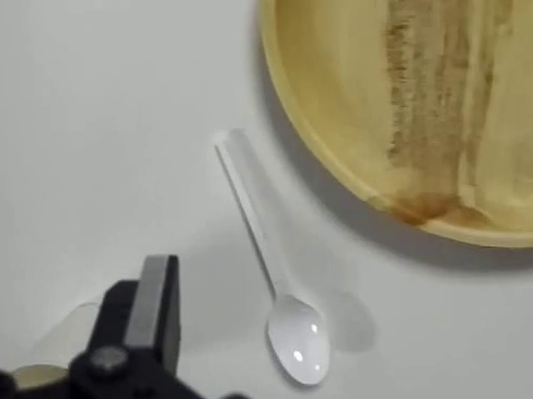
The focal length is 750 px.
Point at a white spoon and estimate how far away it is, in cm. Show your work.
Location: (299, 336)
Opposite edges: (242, 131), (311, 383)
Apparent size = sqrt((311 - 242)**2 + (383 - 131)**2) = 261 px
Physical size ~ 16.8 cm
Depth = focal length * physical size / apparent size = 750 * 16.8 / 261 = 48.3 cm
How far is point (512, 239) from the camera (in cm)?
40.7
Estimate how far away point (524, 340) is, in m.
0.469
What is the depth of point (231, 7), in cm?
43.1
